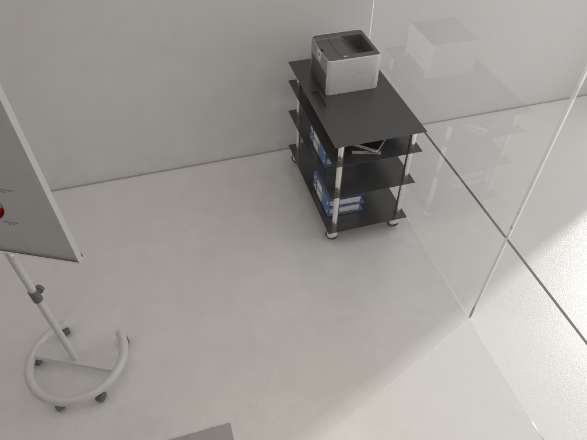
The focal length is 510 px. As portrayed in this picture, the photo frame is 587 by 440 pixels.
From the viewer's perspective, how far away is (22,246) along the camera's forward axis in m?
2.04

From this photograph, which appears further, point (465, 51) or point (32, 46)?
point (32, 46)

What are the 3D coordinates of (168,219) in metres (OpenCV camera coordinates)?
(-0.90, 0.00, 3.64)

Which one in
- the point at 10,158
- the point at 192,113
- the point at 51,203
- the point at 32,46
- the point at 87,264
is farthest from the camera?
the point at 192,113

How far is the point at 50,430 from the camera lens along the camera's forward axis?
2615 millimetres

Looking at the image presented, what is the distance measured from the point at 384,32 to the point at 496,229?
1593mm

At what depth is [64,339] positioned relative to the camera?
2619mm

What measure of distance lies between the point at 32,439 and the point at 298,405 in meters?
1.37

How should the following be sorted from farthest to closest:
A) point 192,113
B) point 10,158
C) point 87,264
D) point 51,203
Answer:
point 192,113, point 87,264, point 51,203, point 10,158

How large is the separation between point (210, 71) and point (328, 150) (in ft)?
3.58

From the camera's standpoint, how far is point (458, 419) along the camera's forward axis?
2.66 meters

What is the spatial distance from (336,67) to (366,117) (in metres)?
0.36

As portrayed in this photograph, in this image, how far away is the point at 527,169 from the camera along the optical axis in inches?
89.9

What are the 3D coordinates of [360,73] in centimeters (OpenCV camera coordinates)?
(42, -91, 316)

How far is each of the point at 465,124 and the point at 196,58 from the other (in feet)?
5.97

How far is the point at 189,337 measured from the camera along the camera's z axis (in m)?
2.99

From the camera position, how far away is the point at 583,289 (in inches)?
82.5

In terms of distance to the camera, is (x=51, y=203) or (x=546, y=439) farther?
(x=546, y=439)

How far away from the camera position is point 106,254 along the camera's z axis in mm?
3422

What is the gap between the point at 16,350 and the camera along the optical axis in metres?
2.92

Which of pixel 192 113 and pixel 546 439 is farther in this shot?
pixel 192 113

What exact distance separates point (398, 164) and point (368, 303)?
94 centimetres

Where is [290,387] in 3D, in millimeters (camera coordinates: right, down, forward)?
(-14, 917, 2779)
